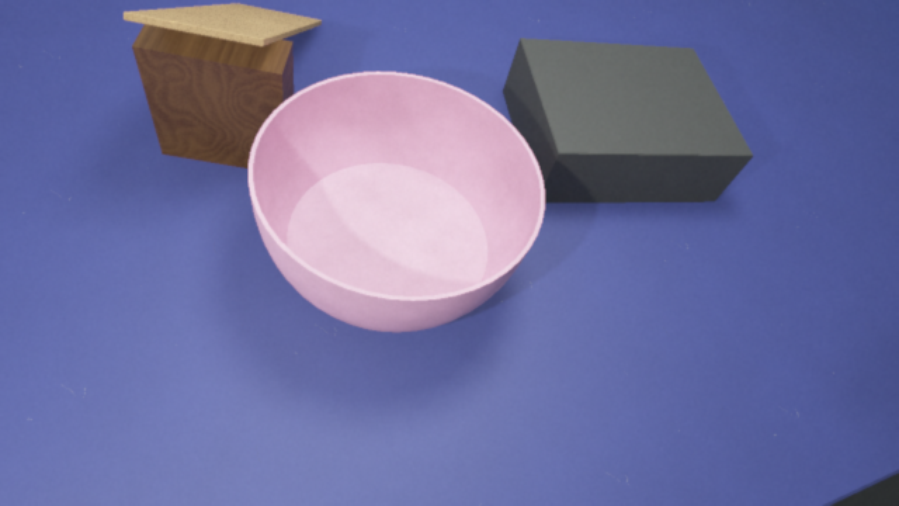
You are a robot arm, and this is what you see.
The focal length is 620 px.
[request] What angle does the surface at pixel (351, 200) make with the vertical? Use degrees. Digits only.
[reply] 90
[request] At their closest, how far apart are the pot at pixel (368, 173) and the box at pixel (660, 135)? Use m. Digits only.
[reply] 0.036
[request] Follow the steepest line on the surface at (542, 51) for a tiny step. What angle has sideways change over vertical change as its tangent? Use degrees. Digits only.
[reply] 90
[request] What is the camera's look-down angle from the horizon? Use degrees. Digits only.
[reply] 54
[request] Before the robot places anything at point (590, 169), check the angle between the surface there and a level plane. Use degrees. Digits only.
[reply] 90
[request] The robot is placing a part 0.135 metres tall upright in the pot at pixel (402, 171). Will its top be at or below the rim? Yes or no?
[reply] no
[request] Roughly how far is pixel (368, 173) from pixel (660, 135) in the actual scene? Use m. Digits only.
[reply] 0.236
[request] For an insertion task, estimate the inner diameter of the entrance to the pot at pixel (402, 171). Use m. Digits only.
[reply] 0.185
